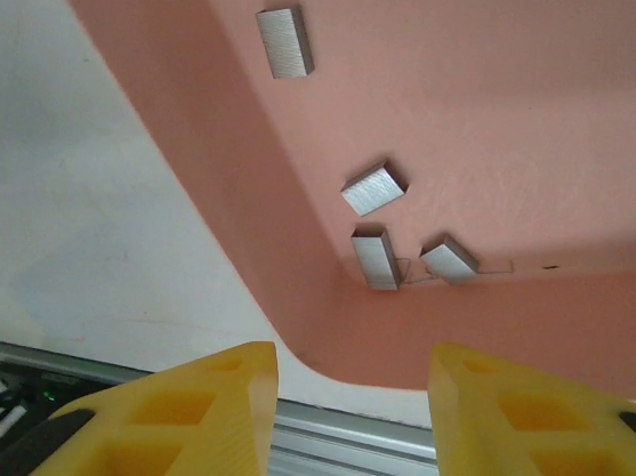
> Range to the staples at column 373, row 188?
15.3 cm
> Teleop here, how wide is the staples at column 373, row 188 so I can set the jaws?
1.3 cm
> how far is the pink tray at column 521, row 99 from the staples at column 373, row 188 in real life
5.4 cm
